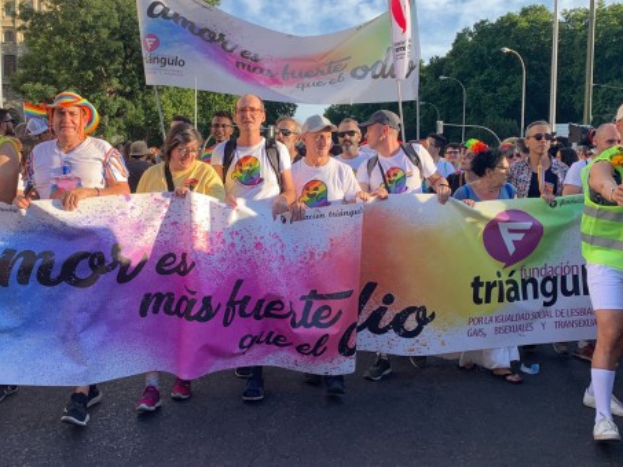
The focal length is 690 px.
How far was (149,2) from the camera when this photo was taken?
8.26m

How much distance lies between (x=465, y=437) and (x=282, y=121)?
3410mm

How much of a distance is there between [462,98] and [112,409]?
205 feet

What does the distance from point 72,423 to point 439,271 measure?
288cm

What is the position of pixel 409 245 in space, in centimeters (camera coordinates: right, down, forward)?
(75, 9, 533)

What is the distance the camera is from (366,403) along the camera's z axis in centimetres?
484

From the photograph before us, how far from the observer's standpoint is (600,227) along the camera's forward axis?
172 inches

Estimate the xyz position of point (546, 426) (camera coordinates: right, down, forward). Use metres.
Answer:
(1.49, 1.23, 4.46)

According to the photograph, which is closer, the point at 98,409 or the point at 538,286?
the point at 98,409

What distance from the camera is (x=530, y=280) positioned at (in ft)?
18.5

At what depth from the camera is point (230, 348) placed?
470 cm

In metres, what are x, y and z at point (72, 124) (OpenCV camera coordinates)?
(-1.60, -0.73, 4.49)

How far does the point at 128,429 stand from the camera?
4.25 metres

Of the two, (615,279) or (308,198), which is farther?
(308,198)

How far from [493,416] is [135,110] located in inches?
1336

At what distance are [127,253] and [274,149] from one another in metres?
1.40

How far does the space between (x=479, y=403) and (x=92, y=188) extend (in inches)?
120

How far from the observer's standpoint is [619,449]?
413 centimetres

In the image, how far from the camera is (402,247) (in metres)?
5.32

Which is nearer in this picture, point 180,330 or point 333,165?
point 180,330

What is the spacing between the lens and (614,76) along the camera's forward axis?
192 ft
